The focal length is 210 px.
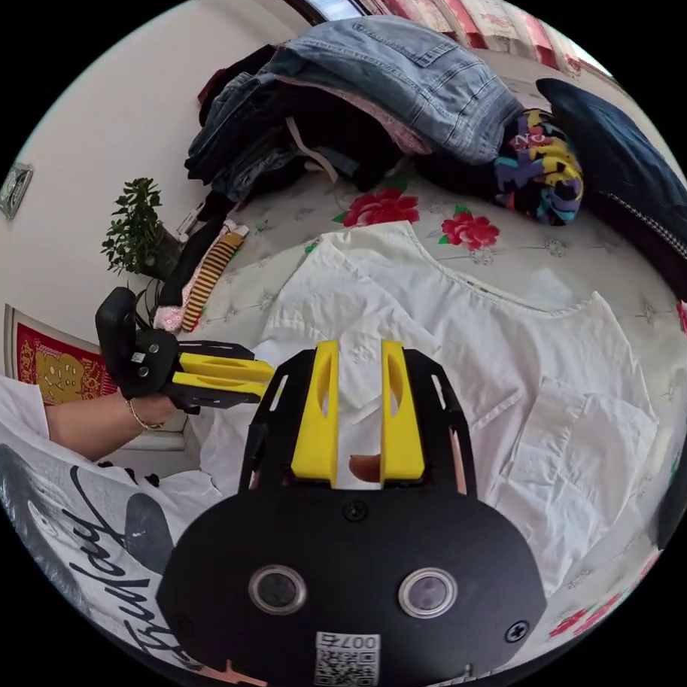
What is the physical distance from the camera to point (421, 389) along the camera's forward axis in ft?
0.27

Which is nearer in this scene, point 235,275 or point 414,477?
point 414,477

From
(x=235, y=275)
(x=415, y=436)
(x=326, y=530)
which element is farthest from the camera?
(x=235, y=275)

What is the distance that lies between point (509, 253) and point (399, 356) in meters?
0.26

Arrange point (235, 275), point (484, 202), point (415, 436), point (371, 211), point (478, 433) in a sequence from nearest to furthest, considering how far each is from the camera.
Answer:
point (415, 436) → point (478, 433) → point (484, 202) → point (371, 211) → point (235, 275)

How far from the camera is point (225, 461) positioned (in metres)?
0.31

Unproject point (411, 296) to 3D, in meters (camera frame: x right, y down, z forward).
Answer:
(0.087, -0.061, 0.260)

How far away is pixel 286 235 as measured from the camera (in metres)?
0.44

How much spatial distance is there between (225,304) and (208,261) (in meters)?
0.15

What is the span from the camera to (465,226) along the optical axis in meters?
0.26

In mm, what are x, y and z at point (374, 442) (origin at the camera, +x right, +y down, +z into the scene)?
(34, 111, 220)

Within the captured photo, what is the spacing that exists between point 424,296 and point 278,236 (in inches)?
15.00

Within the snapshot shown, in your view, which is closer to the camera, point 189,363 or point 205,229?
point 189,363

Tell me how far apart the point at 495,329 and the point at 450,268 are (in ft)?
0.33

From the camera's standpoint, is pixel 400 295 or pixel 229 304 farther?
pixel 229 304

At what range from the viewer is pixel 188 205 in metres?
0.94

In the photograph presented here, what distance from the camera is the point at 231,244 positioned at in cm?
50.0

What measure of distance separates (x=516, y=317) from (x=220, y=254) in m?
0.65

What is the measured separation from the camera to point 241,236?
1.683 ft

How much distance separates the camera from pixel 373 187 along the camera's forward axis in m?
0.37

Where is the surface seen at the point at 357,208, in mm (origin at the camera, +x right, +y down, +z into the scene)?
(26, -268, 369)

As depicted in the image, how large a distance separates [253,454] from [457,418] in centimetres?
7.6

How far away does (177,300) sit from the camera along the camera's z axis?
458 mm
